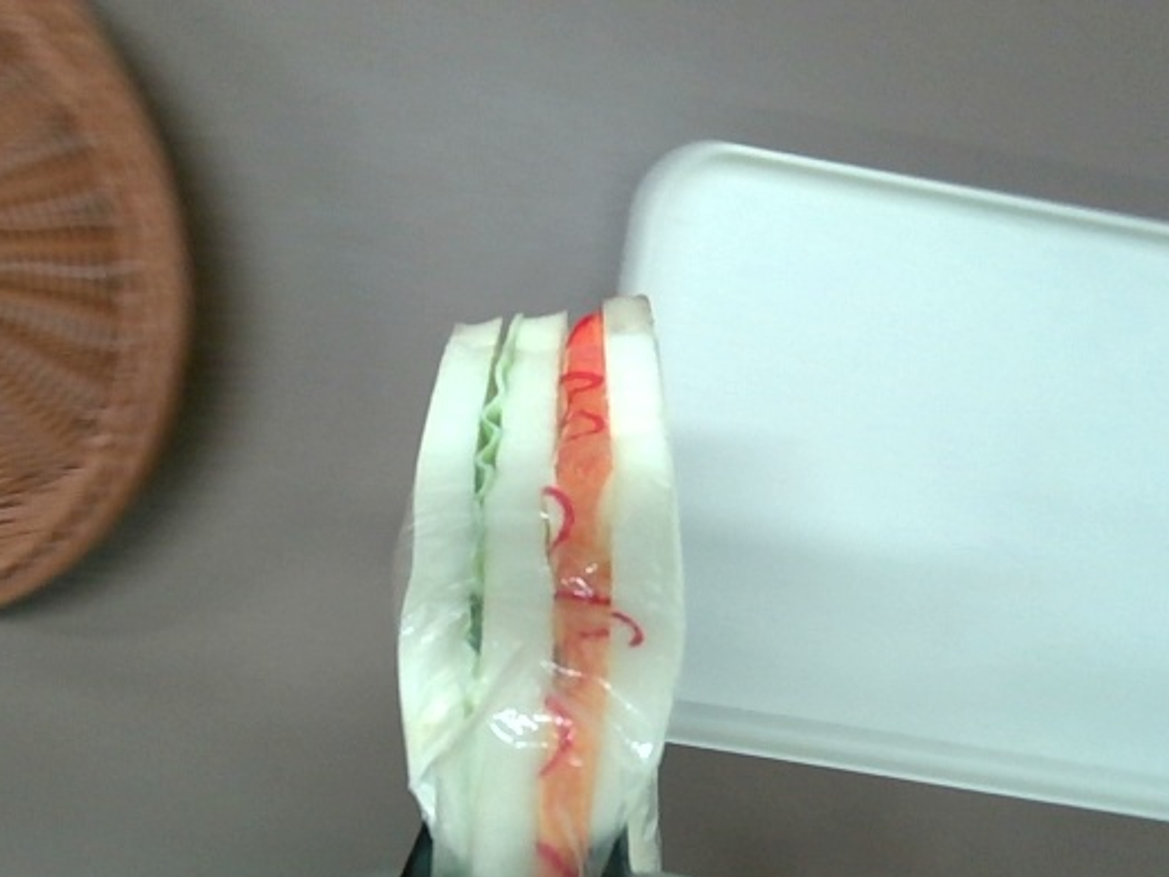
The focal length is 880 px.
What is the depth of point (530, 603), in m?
0.139
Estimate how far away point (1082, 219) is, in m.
0.368
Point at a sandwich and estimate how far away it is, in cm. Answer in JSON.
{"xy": [546, 654], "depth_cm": 13.5}
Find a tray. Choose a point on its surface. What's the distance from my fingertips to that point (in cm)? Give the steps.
Where the fingertips would meet: at (533, 833), depth ≈ 16.3 cm
Tray: at (974, 463), depth ≈ 39.4 cm
Forward = object depth − fingertip depth = 39.4 − 16.3 = 23.1 cm
Right of the fingertips ≈ 18.2 cm
Down from the fingertips ≈ -9.3 cm
Straight-line distance = √(forward² + right² + down²) = √(23.1² + 18.2² + (-9.3)²) = 30.8 cm
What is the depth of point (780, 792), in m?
0.436
